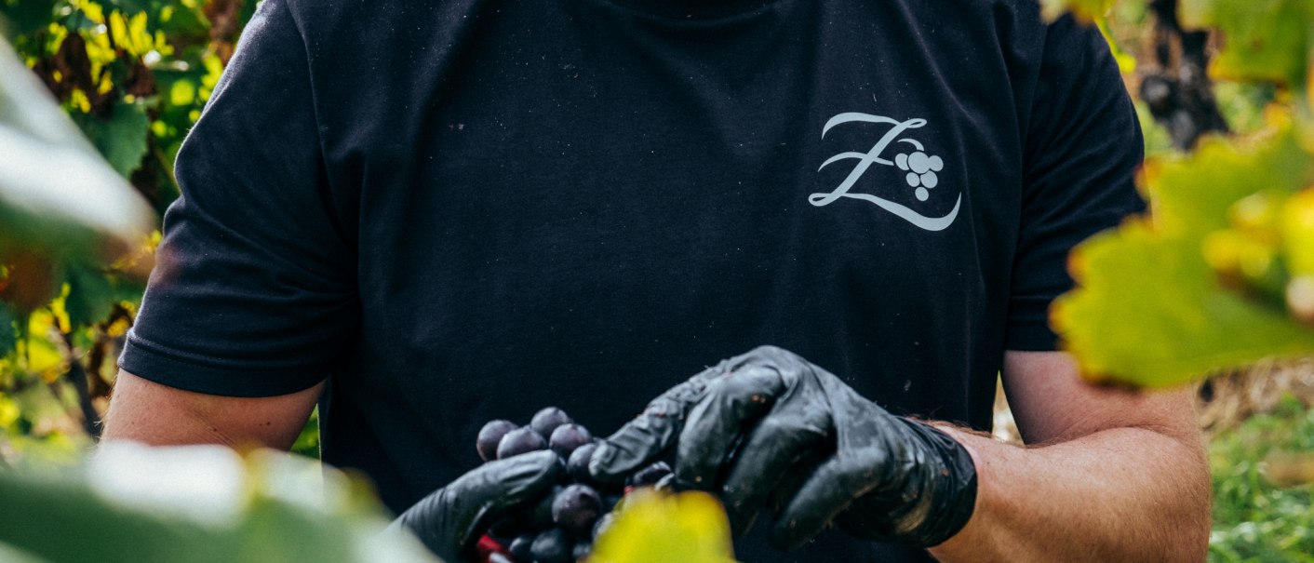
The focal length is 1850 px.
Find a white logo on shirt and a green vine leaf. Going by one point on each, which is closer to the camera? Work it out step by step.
White logo on shirt: pixel (902, 161), depth ≈ 114.8 cm
Green vine leaf: pixel (118, 136), depth ≈ 143.6 cm
Comparison: 114.8 < 143.6
Closer to the camera: white logo on shirt
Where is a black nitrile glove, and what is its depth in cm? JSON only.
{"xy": [800, 454], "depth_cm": 91.2}
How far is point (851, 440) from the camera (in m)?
0.912
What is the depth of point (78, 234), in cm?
50.5
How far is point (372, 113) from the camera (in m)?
1.111
